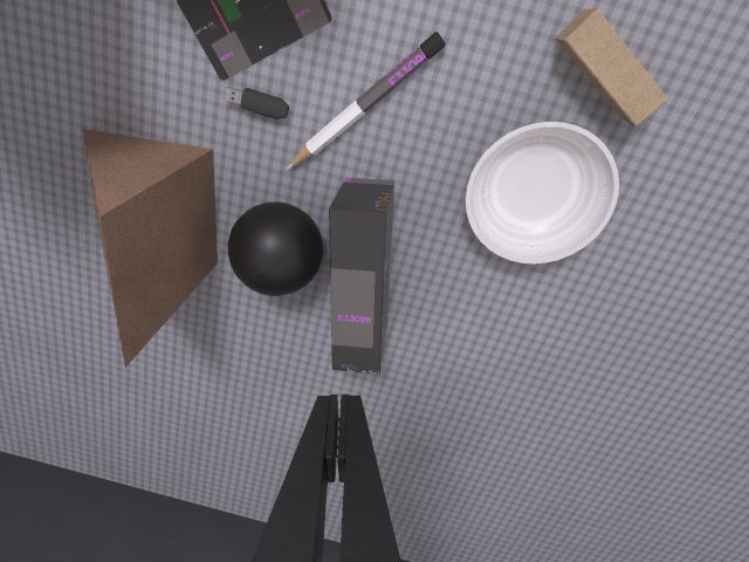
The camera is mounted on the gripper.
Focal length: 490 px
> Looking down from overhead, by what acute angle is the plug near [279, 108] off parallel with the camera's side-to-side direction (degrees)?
16
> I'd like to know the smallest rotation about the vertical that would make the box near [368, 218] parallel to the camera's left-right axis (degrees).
88
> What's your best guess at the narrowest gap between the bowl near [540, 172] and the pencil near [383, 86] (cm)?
6.5
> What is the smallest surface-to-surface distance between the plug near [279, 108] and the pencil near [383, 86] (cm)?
2.1
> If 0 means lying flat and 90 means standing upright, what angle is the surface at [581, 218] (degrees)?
50
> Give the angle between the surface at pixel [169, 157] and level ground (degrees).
90
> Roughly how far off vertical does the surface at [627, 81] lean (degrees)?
90
